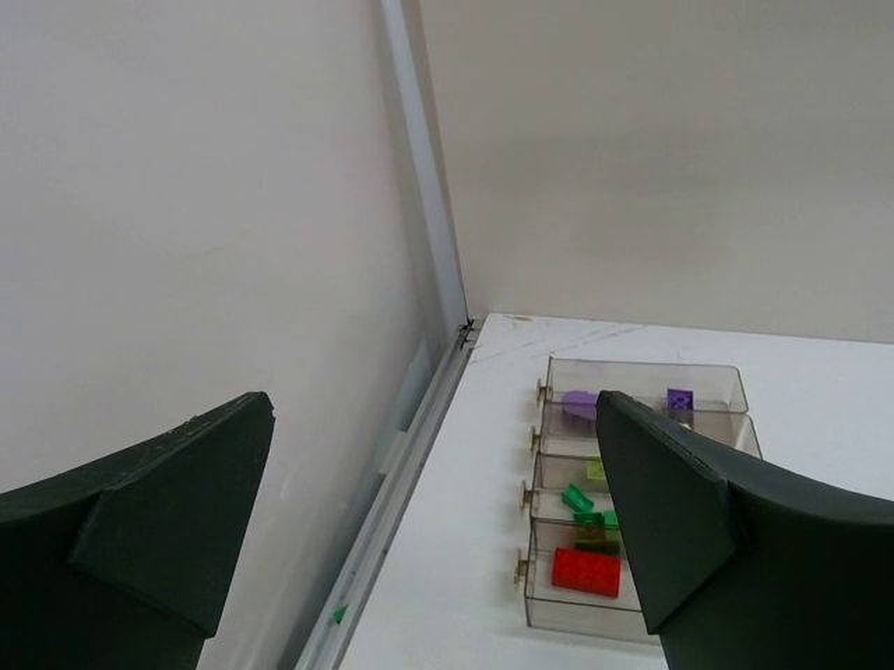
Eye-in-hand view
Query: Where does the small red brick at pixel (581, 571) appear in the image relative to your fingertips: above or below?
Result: In the image, the small red brick at pixel (581, 571) is below the fingertips.
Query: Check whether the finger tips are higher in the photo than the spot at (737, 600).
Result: Yes.
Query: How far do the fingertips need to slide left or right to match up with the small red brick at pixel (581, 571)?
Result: Seen from the wrist camera, the small red brick at pixel (581, 571) is offset from the fingertips by 13.3 centimetres to the right.
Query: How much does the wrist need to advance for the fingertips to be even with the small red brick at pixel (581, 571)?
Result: Along where the gripper points, the separation between its tips and the small red brick at pixel (581, 571) is 7.7 centimetres.
